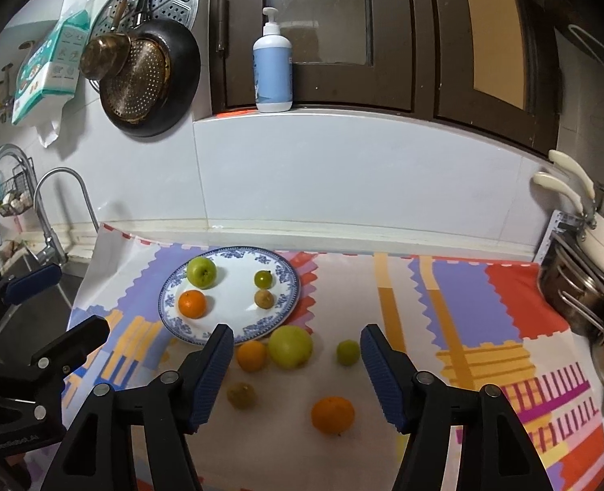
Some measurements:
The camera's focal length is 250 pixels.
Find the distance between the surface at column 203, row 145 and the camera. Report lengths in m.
approx. 0.375 m
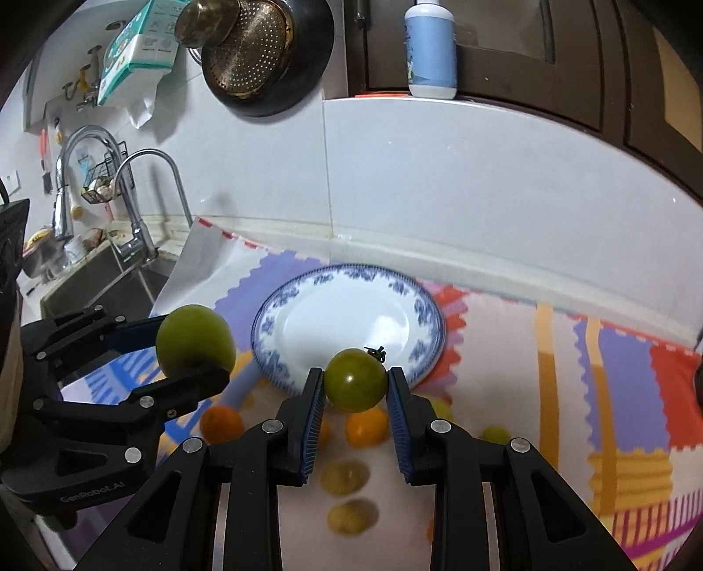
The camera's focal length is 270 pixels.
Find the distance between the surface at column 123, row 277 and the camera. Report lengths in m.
approx. 0.487 m
